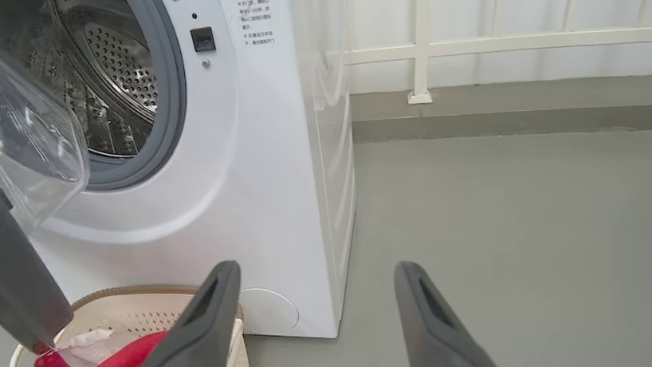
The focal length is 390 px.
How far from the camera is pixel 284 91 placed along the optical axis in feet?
1.31

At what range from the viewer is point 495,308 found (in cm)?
63.9

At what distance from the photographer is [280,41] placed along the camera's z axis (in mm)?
378

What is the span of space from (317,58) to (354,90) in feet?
3.15

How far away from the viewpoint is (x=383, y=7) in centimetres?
128.9

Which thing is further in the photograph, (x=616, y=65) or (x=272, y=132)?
(x=616, y=65)

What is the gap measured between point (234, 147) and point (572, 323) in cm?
56.7

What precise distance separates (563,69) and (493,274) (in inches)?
35.85

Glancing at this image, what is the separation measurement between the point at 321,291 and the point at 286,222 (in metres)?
0.12

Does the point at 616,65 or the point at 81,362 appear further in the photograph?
the point at 616,65

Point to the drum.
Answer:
(58,51)

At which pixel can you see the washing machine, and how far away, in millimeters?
[272, 160], 439 millimeters

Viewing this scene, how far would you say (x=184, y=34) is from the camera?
1.327ft

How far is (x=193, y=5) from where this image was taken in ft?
1.28

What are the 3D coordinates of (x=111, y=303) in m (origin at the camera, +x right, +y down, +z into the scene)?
(-0.331, 0.182, 0.564)

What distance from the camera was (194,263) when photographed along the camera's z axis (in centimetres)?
53.3

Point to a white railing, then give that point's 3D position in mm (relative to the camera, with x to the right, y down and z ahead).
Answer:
[551,38], at (643, -410, 1212)

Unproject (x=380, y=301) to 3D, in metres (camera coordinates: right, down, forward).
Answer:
(0.094, 0.207, 0.675)

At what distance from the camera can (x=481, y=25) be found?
1269mm
